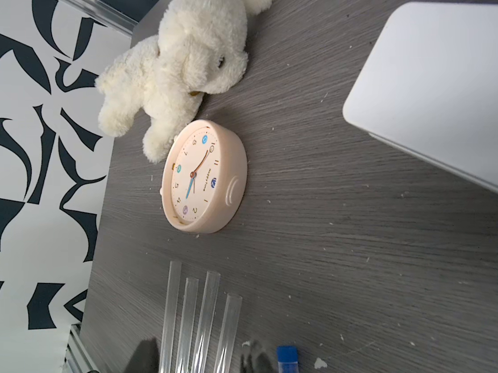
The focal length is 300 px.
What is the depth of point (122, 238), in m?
0.578
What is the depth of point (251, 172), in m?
0.319
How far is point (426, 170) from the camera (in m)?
0.193
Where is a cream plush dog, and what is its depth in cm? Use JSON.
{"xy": [186, 52], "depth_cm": 30.0}
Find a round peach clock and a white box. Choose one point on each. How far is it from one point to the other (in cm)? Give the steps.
Round peach clock: pixel (204, 176), depth ≈ 33.2 cm
White box: pixel (491, 100), depth ≈ 13.1 cm
Gap across the image ≈ 13.3 cm
Depth gap = 33.2 - 13.1 = 20.1 cm
Total distance = √(gap across the image² + depth gap²) = √(13.3² + 20.1²) = 24.1 cm
